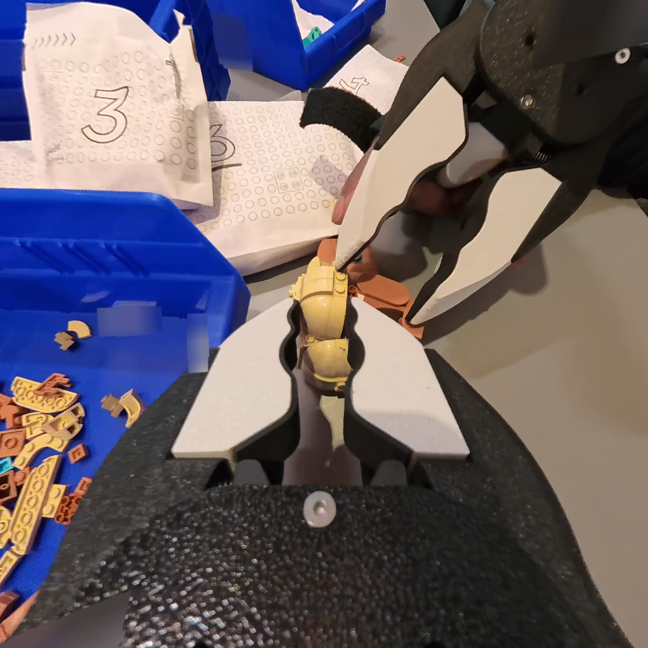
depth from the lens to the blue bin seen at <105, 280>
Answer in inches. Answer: Approx. 7in.
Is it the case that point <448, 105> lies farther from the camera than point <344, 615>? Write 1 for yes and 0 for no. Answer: 1
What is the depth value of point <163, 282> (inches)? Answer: Approx. 6in.
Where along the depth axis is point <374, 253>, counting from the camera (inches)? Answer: Approx. 9in.
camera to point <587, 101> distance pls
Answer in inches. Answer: Approx. 5in.
